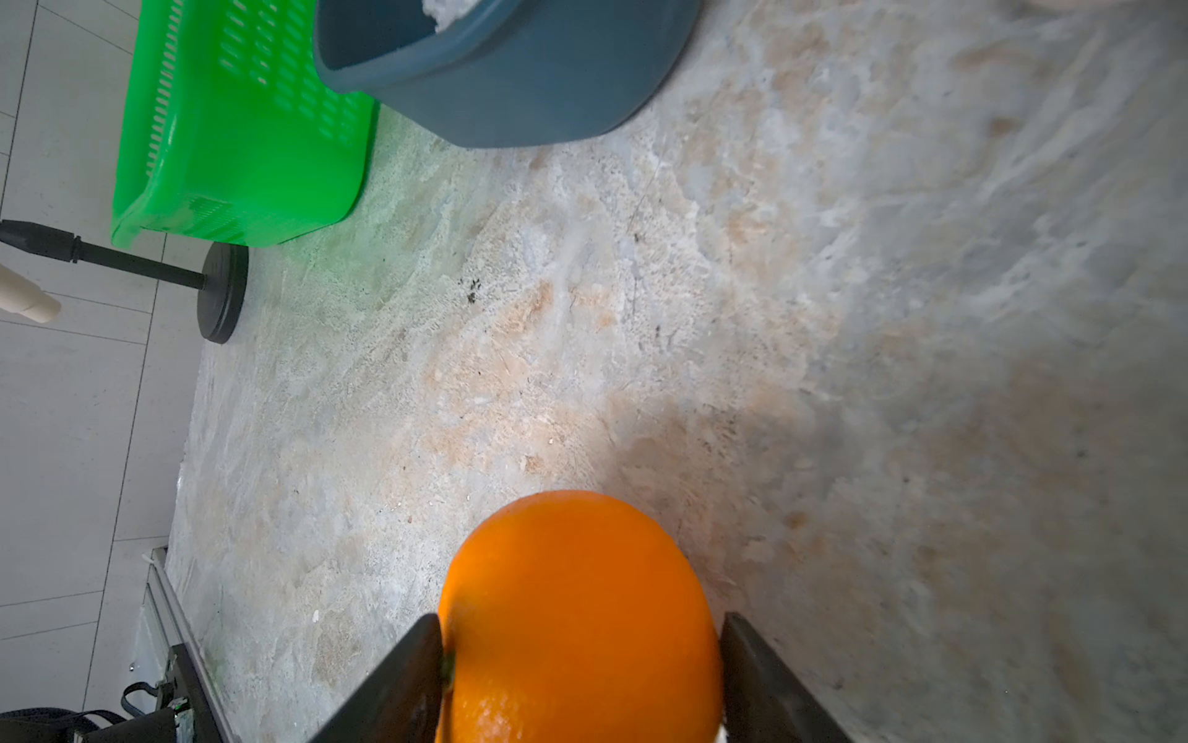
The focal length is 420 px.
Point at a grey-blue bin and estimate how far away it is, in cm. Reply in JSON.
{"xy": [534, 70], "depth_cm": 12.3}
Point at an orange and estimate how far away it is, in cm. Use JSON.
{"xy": [579, 636], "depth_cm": 7.6}
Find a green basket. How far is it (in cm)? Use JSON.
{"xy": [241, 140], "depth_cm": 22.6}
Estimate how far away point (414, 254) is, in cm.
24.0
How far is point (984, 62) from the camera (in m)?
0.094
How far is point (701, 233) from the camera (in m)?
0.132
